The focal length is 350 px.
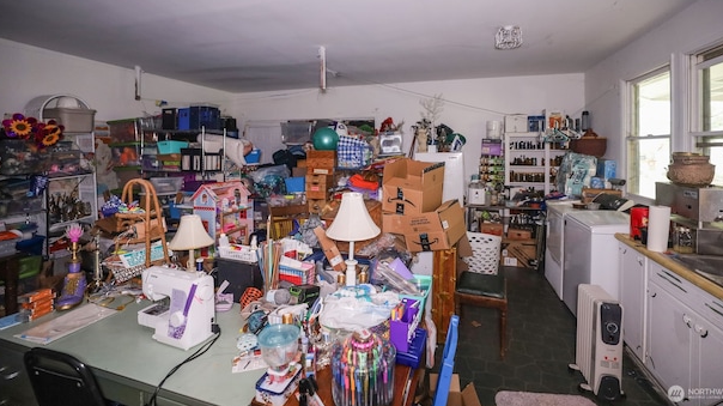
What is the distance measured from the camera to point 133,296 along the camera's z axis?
80.0 inches

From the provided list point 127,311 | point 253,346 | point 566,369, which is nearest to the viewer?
point 253,346

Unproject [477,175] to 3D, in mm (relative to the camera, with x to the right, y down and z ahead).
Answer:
(1796, -430, 5386)

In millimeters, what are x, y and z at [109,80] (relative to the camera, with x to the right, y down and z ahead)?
(-3272, -1592, 4578)

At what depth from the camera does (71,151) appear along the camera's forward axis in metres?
3.73

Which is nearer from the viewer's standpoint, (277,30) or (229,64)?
(277,30)

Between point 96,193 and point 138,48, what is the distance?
69.7 inches

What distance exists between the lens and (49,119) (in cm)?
365

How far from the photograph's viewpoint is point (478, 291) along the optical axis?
278 cm

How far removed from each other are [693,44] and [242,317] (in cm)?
384

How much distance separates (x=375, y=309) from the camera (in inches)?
55.4

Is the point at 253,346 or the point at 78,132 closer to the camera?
the point at 253,346

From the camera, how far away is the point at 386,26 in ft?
10.3

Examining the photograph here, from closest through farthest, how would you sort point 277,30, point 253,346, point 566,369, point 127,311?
point 253,346 < point 127,311 < point 566,369 < point 277,30

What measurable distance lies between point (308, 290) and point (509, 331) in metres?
2.22

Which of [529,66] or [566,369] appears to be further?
[529,66]

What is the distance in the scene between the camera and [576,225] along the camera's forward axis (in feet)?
10.5

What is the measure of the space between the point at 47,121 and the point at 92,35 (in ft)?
3.31

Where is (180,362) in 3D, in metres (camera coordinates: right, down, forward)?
(-0.73, 0.64, 1.43)

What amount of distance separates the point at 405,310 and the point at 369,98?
491cm

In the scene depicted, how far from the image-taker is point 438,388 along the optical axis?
4.03ft

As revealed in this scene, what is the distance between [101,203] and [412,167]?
398 centimetres

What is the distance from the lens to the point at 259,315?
5.31 feet
